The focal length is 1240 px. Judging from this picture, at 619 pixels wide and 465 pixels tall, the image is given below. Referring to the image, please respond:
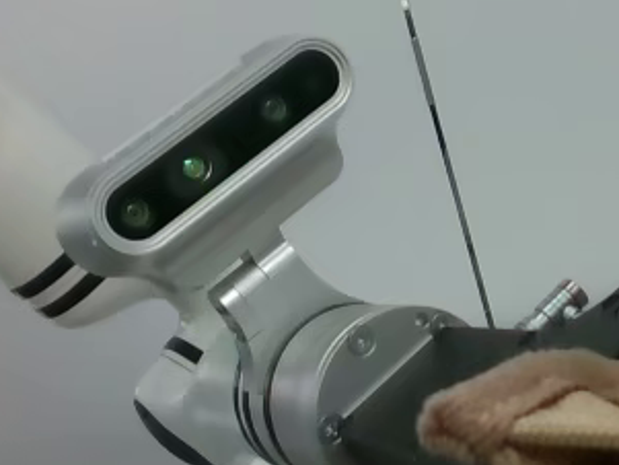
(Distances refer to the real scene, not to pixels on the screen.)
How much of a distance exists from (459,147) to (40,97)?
10.04 inches

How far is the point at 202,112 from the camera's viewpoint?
0.323 metres

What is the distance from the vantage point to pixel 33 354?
0.802m

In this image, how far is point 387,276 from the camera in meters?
0.806

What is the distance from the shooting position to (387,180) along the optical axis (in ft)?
2.589

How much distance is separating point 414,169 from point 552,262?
113 mm

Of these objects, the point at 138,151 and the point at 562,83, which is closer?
the point at 138,151

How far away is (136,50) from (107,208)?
45.9cm

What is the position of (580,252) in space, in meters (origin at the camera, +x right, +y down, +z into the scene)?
(0.179, 0.013, 0.810)

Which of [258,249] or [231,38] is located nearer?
[258,249]

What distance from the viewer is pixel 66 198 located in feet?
1.103

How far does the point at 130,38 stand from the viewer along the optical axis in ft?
2.488

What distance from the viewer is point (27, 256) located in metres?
0.460

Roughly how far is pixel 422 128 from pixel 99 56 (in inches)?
7.81

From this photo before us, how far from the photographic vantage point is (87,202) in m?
0.317

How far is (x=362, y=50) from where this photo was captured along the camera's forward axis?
76.7cm

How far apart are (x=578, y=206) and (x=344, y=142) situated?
6.31 inches

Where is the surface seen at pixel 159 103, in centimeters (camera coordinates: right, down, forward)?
(-9.0, -7.8, 77.0)

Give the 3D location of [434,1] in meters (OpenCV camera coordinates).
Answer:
(0.077, -0.143, 0.764)

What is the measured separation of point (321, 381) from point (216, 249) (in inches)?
1.98

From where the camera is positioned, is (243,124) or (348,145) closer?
(243,124)
